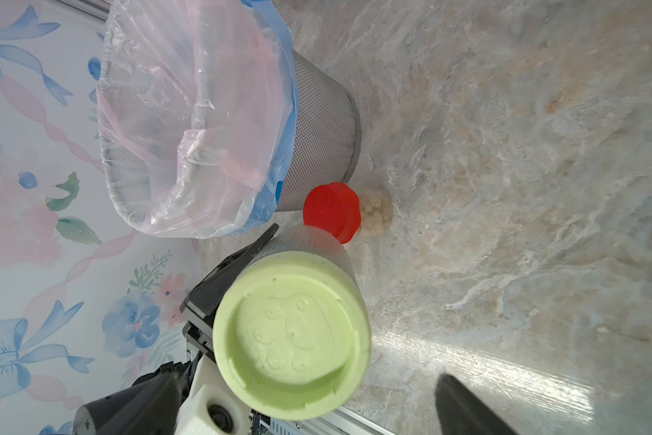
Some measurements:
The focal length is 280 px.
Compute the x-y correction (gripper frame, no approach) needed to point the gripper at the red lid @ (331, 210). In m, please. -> Right 0.02 m, down 0.04 m
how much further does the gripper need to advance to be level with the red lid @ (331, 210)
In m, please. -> 0.24 m
